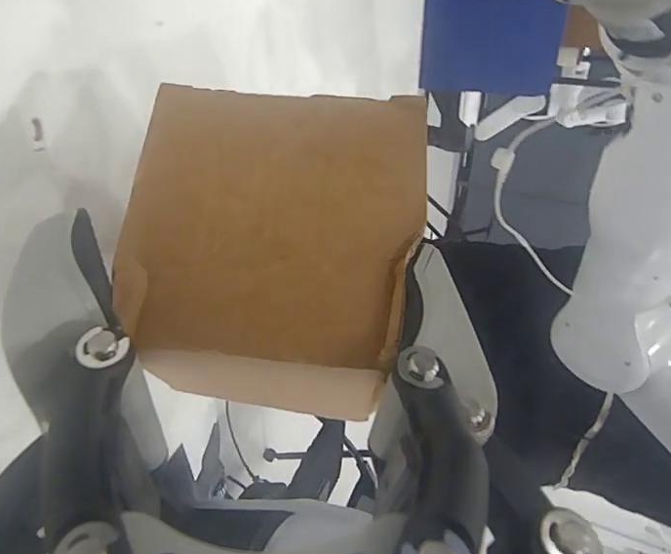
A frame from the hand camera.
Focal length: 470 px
What's the distance to the carton at column 271, row 236 from the camera position (centimetres)? A rough figure will do.
About 12cm
Tell me how far into the scene the point at column 231, row 299 sits, measured from the camera. (Unit: centimetres) A rough figure will do.
About 11cm
the camera and the point at column 379, row 298 more than 7cm apart?
Yes
Tell me the distance from the viewpoint to the point at column 253, row 317. (Unit: centimetres) A rough figure will do.
About 11cm
Is it the case that the point at column 634, row 34 is closer to the camera than the point at column 139, row 208?
No
Say the depth of the point at column 240, row 169. (Unit: centimetres) A rough figure will do.
About 13cm
